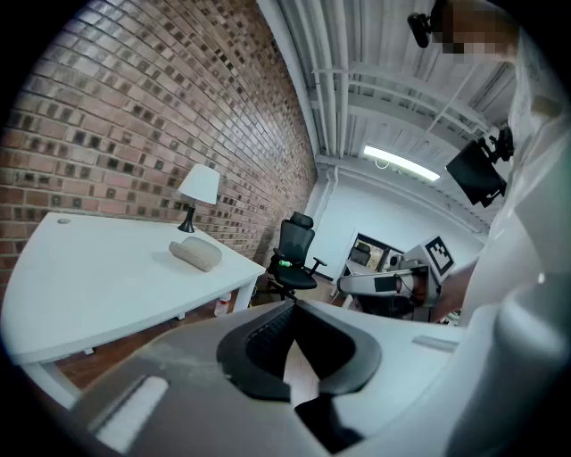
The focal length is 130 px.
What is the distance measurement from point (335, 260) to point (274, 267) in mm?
1916

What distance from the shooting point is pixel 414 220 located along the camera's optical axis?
2569 millimetres

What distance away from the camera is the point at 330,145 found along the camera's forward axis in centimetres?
213.1

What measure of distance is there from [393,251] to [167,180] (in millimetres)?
3945

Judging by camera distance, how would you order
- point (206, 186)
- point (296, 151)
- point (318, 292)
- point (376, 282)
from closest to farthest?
point (376, 282) < point (206, 186) < point (296, 151) < point (318, 292)

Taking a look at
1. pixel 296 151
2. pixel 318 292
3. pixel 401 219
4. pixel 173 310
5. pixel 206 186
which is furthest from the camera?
pixel 401 219

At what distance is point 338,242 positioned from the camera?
2960 millimetres

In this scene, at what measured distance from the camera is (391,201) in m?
2.716

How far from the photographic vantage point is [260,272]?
22.81 inches

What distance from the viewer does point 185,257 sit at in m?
0.367

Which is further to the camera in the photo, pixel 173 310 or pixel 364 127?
pixel 364 127

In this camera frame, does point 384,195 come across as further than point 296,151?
Yes

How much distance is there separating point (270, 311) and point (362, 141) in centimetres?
313.6

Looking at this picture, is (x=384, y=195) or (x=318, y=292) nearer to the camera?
(x=318, y=292)

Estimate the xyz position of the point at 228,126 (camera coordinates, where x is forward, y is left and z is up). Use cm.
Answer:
(71.6, 39.4, 69.3)

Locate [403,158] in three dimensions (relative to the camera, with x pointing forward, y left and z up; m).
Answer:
(1.414, -1.616, 1.021)

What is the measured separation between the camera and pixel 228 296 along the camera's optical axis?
100.3 cm

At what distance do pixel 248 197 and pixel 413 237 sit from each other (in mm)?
3688

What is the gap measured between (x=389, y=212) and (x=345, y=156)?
164.5 cm

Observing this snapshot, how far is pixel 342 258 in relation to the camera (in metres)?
2.926

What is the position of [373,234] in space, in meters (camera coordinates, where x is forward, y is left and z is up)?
(2.803, -1.947, -0.077)

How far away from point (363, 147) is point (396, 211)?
1666 millimetres

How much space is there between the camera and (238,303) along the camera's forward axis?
596mm
